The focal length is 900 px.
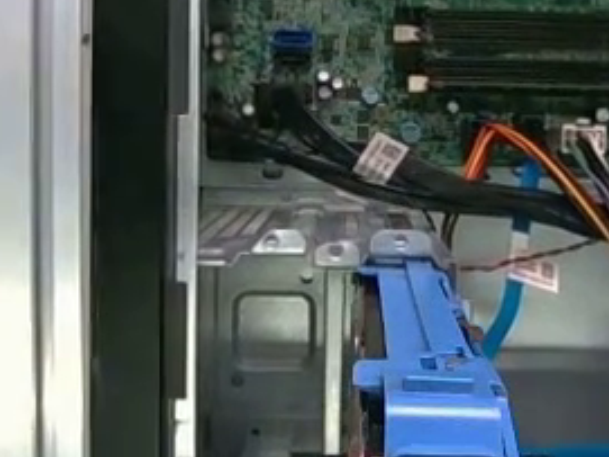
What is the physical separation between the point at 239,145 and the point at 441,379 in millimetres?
234

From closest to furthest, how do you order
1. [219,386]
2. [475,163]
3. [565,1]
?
[475,163] < [565,1] < [219,386]

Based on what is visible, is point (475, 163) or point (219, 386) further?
point (219, 386)

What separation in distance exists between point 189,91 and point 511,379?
24.4 cm

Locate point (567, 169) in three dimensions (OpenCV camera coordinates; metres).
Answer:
(0.107, -0.024, 0.357)

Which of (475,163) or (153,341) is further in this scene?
(475,163)

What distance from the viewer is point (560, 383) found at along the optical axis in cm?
41.6

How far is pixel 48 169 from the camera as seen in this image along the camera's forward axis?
41.5 centimetres

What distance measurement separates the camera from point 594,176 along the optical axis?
343mm

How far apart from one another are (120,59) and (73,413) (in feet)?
0.79

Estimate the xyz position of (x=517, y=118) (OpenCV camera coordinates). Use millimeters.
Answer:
(92, -47, 375)

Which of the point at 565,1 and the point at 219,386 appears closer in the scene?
the point at 565,1

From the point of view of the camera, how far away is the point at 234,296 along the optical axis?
0.41 meters

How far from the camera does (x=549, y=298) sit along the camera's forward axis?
41.1 cm

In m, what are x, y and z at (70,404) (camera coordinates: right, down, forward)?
(-0.107, 0.080, 0.427)

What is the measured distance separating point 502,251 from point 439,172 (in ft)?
0.17

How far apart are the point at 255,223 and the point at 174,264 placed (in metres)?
0.08

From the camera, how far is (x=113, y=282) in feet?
0.78

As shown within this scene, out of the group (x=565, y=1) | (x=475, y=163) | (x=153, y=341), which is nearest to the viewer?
(x=153, y=341)

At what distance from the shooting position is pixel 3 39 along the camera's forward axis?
0.41m

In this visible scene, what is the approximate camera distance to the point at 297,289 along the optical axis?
0.41 metres

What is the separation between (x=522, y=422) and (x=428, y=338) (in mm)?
264

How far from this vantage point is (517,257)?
1.112 feet
